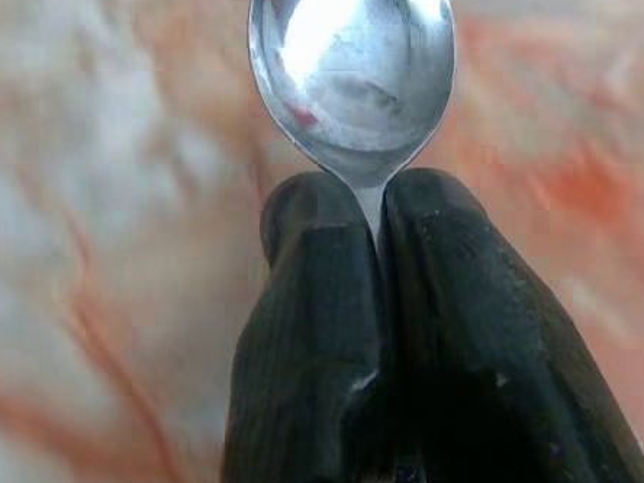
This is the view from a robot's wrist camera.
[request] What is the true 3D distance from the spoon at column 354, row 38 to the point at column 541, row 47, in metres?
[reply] Roughly 0.130 m
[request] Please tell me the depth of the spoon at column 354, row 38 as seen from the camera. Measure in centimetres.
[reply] Roughly 10.6 cm
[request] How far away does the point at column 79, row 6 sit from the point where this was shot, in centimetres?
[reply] Roughly 21.0 cm
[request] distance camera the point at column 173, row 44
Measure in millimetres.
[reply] Roughly 195 mm
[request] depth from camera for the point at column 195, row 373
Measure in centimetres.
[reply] Roughly 11.7 cm
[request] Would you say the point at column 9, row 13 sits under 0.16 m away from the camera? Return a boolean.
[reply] False
